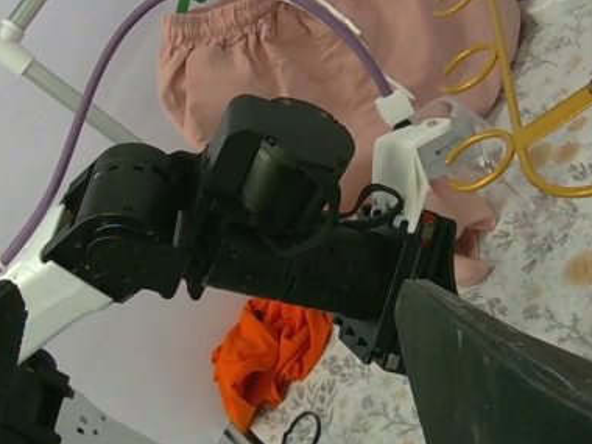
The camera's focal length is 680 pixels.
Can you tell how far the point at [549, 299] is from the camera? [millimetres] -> 681 millimetres
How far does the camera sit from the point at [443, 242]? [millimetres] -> 417 millimetres
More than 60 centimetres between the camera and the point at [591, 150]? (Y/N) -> Y
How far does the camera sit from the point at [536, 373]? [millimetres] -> 94 millimetres
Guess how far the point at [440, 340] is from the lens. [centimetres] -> 13 centimetres
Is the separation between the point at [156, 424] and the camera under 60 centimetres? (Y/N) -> N
